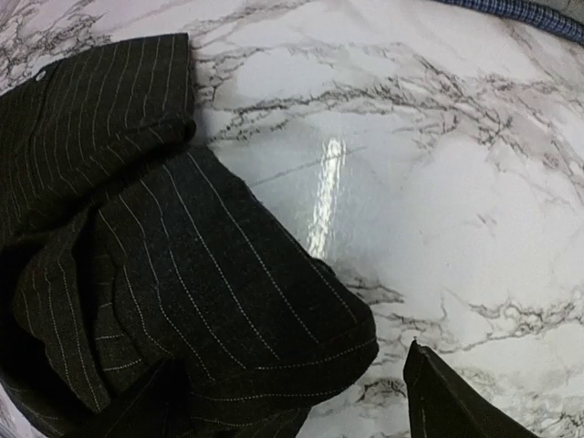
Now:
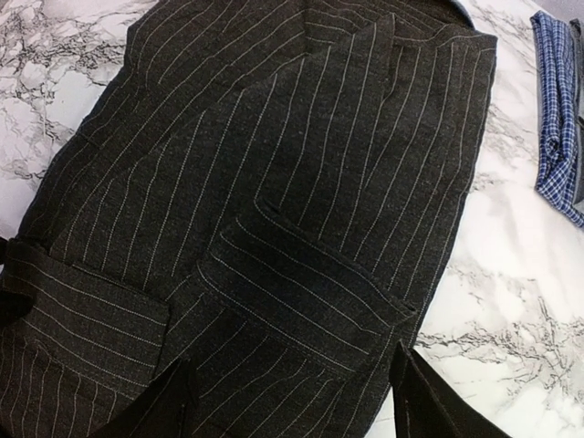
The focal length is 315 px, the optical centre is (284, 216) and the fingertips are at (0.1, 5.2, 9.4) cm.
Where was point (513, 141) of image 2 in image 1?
out of view
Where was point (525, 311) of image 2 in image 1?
[399, 67]
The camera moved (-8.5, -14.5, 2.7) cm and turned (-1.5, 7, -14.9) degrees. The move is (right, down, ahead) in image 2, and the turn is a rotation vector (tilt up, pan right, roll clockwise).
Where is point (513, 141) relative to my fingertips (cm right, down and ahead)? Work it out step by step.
Match in image 1: out of view, so can't triangulate
Depth by eye ≈ 18.2 cm
Right of the camera ≈ 16.6 cm
Down from the camera ≈ -5.4 cm
Offset = (right, down, depth) - fingertips = (16.6, -5.4, 18.2) - (0.1, 5.2, 9.4) = (16.5, -10.6, 8.8) cm
Would the fingertips close on that exact spot? no
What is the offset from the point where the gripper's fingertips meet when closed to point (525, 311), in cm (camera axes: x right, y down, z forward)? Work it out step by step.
Match in image 1: (399, 67)
Lens distortion: too large to triangulate
Depth by eye ≈ 16.1 cm
Right of the camera ≈ 16.1 cm
Down from the camera ≈ 6.4 cm
Offset = (right, down, depth) - fingertips = (16.1, 6.4, 16.1) - (0.1, 5.2, 9.4) = (16.0, 1.2, 6.7) cm
Would the fingertips close on that exact spot? no
